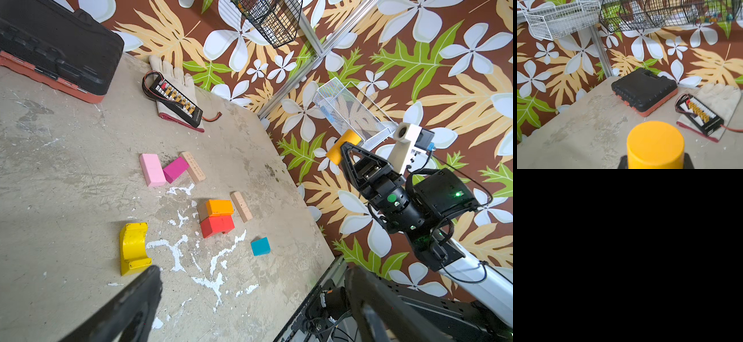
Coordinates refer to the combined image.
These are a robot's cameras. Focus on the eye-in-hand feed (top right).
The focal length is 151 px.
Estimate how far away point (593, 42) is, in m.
0.883
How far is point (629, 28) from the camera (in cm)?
61.9
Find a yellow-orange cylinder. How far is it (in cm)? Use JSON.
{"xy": [655, 153], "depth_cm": 6.9}
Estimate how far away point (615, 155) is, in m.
0.446
